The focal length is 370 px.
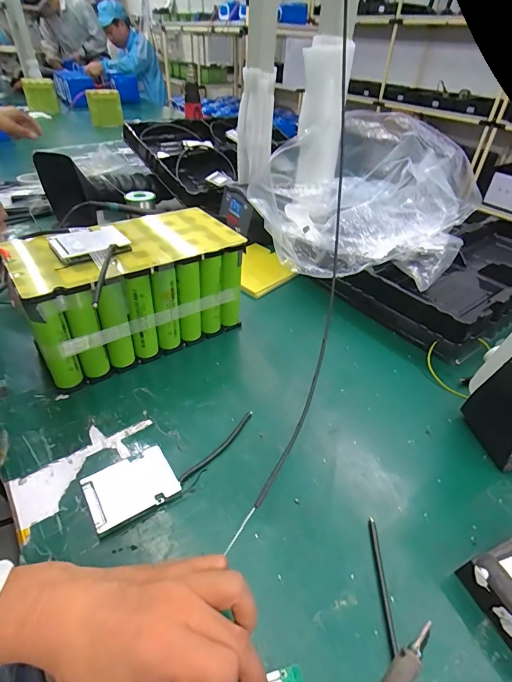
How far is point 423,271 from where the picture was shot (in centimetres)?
58.6

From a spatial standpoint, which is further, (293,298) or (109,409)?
(293,298)

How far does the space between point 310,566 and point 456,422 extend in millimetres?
258

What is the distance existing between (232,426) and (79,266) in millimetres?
253

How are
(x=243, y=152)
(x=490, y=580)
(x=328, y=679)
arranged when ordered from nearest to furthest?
(x=328, y=679)
(x=490, y=580)
(x=243, y=152)

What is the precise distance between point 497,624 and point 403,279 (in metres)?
0.475

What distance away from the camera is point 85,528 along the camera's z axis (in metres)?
0.333

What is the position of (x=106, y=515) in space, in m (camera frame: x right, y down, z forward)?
(-0.136, 0.159, 0.335)

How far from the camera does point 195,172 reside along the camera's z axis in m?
0.957

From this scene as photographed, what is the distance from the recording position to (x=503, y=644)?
287 millimetres

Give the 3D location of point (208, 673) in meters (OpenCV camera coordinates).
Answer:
(-0.027, 0.187, 0.208)

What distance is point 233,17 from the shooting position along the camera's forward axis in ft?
6.382

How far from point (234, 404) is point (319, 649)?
0.250 metres

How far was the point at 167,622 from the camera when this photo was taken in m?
0.218

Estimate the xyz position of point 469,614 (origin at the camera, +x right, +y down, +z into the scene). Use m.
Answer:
(0.175, 0.225, 0.303)

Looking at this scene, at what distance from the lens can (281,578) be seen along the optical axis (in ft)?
1.033

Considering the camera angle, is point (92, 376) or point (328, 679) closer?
point (328, 679)

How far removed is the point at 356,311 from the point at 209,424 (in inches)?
13.32

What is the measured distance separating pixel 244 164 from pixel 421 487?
0.753m

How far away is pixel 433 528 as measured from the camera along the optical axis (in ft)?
1.165

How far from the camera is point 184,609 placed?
0.228 meters

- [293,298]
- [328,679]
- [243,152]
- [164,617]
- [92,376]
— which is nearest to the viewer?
[164,617]

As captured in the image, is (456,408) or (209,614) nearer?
(209,614)
